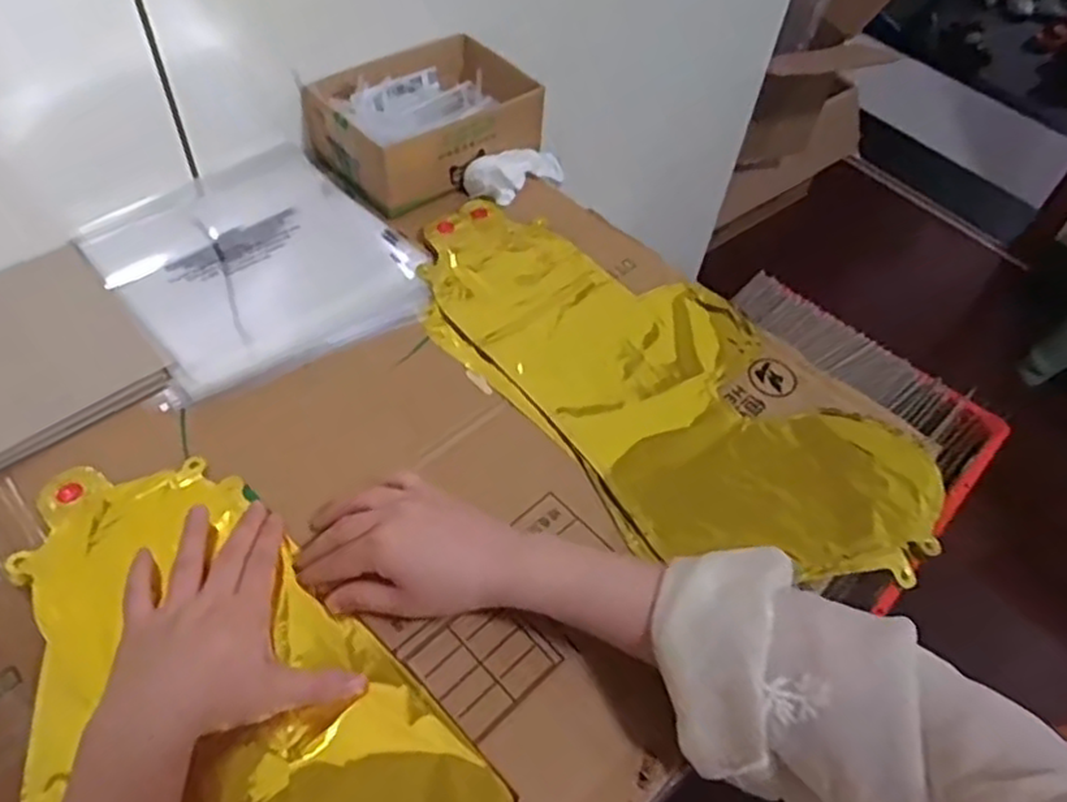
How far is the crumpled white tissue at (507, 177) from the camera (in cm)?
71.2
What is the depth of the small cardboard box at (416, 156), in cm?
70.1
